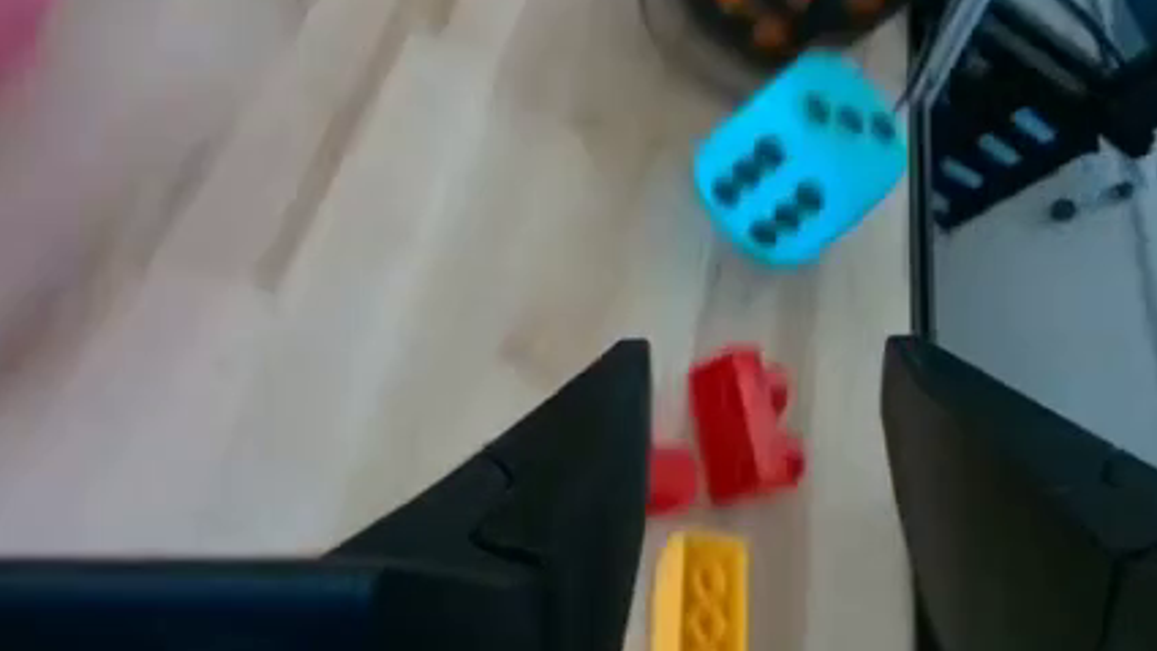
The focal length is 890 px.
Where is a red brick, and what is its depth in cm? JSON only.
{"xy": [739, 431], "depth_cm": 37.7}
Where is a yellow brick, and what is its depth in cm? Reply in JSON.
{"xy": [695, 606], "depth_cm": 33.9}
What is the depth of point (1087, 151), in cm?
78.9
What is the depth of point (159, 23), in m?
0.35
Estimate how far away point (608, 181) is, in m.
0.44
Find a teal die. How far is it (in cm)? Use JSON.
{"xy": [801, 153], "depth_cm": 42.0}
